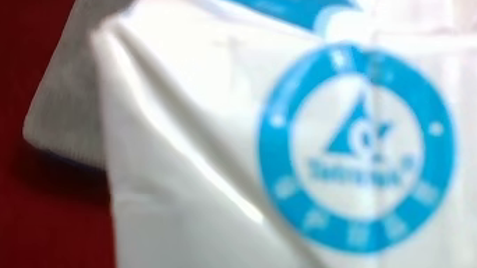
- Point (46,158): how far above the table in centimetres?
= 0.0
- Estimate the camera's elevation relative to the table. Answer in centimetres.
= 36.4
